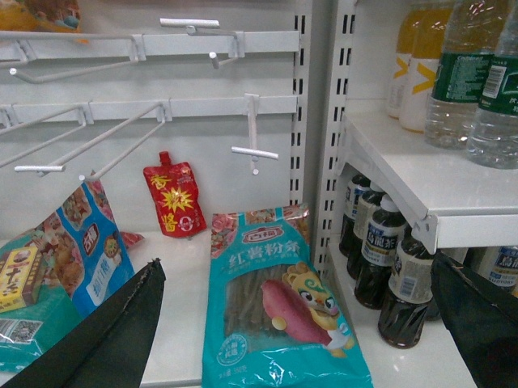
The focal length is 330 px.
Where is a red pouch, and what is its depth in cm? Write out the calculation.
Position in the image: (171, 183)
Edges: (161, 151), (188, 236)
Size in pixels = √((188 − 161)² + (236 − 151)²) = 89 px
Physical size ≈ 17.5 cm
Depth = focal length × physical size ÷ size in pixels = 330 × 17.5 ÷ 89 = 64.9 cm
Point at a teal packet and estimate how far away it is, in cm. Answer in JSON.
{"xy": [278, 331], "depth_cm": 41.5}
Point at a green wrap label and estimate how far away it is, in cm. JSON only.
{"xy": [463, 72], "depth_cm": 37.4}
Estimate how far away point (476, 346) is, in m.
0.083
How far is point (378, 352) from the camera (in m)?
0.496
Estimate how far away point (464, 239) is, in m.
0.291
